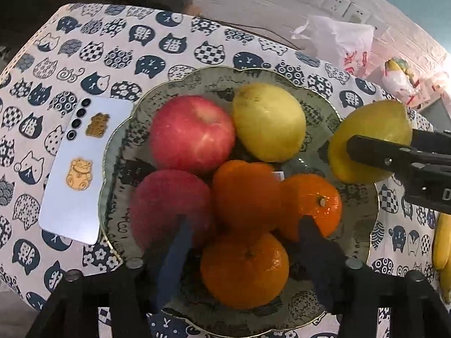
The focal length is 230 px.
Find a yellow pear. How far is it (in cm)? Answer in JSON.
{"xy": [269, 122], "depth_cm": 18.7}
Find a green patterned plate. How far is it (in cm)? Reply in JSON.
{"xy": [357, 229], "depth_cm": 19.1}
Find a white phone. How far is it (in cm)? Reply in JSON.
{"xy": [75, 170], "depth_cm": 18.0}
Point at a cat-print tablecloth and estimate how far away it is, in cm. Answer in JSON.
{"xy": [104, 59], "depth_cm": 23.9}
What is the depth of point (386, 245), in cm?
20.6
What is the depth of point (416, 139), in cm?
15.8
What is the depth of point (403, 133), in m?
0.137
